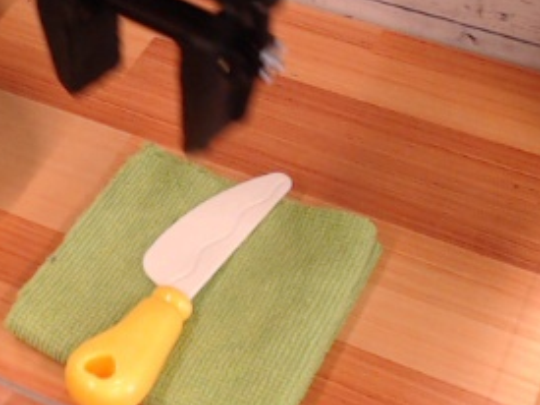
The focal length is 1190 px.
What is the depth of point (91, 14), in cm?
41.6
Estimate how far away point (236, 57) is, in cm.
36.9
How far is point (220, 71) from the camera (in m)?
0.366
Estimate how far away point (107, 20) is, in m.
0.423
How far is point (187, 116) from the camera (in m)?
0.387
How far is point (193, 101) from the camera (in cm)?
38.0
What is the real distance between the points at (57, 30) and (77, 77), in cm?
2.3
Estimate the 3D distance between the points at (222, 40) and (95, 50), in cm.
7.7
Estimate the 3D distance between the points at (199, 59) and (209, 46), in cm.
0.7
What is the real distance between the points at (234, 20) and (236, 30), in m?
0.004
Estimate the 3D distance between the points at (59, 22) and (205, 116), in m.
0.063
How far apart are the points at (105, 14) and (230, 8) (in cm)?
6.9
